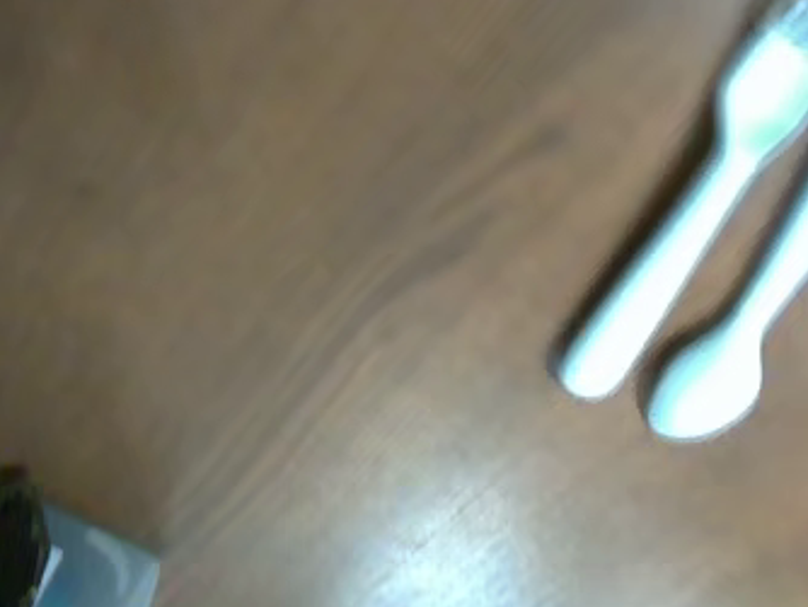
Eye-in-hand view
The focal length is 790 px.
[request] In an upside-down mirrored copy of this picture, flipped only top to bottom, which half holds the white fork @ x=787, y=68: left or right?
[reply] right
[request] Would a gripper starting at the left edge of the image have more or less risk of hitting the white fork @ x=787, y=68 than one at the right edge?
[reply] less
[request] From the camera's point of view, which way should the gripper move to get away from the white spoon @ x=712, y=378, right or left?
[reply] left
